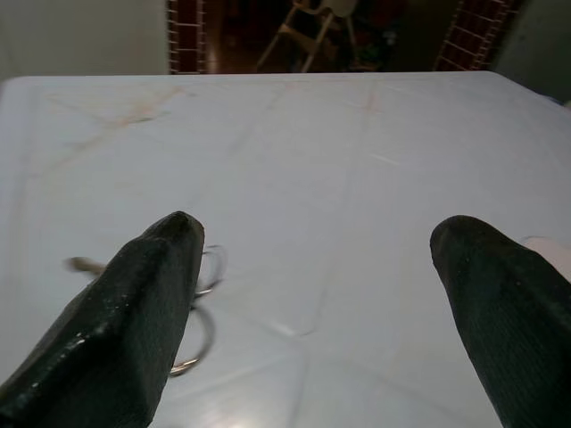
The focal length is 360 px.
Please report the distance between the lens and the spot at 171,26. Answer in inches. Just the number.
28.9
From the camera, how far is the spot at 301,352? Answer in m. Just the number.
0.187
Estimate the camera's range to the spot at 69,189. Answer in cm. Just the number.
25.7
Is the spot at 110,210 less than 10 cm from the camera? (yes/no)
No.
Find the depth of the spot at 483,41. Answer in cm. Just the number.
99.4
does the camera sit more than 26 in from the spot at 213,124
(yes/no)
No.
